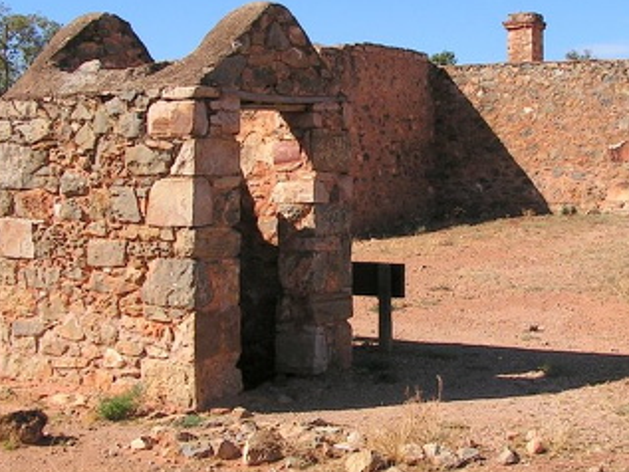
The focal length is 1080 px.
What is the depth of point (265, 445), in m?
6.547
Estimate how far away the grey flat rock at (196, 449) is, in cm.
662.5
